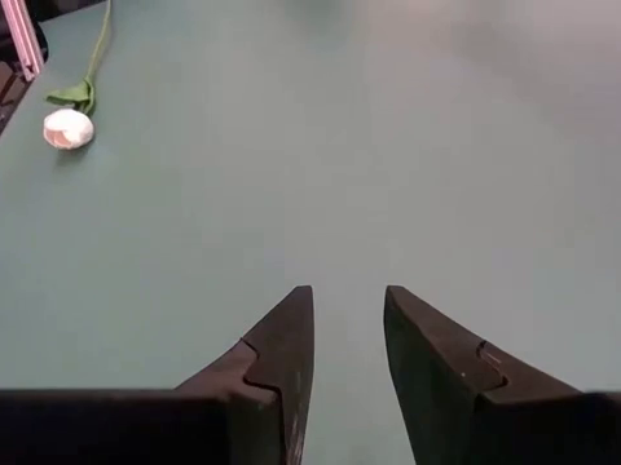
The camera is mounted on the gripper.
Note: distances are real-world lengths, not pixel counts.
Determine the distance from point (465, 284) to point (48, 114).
Somewhere around 451 millimetres.

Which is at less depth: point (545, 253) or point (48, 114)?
That would be point (545, 253).

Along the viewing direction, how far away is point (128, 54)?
Roughly 499 millimetres.

